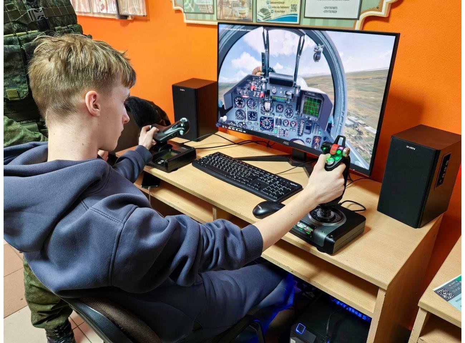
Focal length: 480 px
depth at the computer monitor at (x=306, y=85):
136 cm
